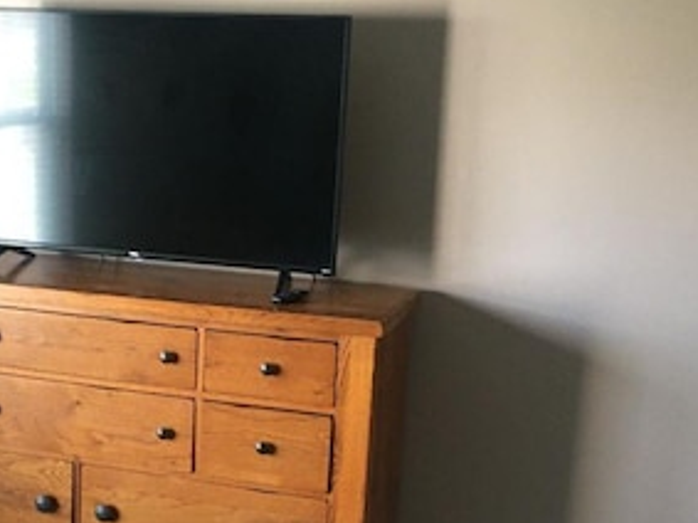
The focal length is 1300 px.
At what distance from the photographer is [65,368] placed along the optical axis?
122 inches

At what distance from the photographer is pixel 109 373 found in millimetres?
3073

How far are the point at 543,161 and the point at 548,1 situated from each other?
37 cm

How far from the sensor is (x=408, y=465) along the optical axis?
338cm

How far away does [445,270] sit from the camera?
10.8ft

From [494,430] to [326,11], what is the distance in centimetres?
112

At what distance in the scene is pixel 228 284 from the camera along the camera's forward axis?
128 inches

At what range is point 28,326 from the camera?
123 inches

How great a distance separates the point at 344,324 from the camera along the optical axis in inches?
114

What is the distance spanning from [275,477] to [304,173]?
28.1 inches

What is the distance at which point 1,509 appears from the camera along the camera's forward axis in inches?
126

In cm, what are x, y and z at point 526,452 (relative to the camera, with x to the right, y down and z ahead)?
(44, 48, 331)

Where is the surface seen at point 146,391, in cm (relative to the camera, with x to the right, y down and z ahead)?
(-48, 31, 305)

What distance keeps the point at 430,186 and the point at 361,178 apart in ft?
0.57

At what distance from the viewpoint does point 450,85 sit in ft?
10.6

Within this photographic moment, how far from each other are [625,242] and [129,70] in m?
1.25

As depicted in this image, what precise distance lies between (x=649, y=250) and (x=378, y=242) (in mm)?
643

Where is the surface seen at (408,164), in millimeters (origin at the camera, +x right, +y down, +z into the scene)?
(142, -238, 3277)
